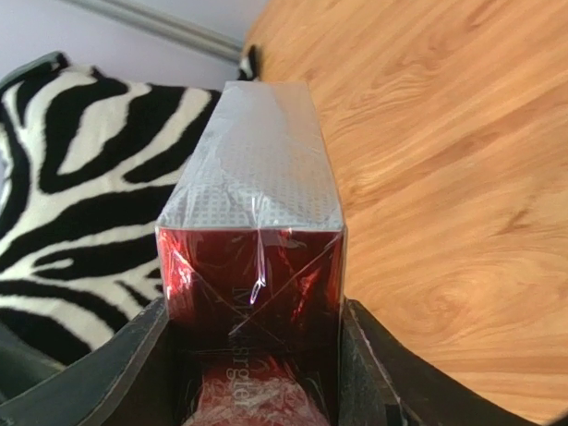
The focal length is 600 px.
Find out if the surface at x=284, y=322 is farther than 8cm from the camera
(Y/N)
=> Y
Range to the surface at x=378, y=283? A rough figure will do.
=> 43cm
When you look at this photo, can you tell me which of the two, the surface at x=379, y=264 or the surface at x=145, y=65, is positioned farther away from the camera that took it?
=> The surface at x=145, y=65
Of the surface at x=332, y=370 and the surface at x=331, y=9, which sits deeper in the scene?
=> The surface at x=331, y=9
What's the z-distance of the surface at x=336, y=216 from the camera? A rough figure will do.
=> 12cm
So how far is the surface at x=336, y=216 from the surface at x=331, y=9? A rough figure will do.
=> 60cm
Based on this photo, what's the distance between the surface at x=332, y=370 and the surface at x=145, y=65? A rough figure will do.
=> 92cm
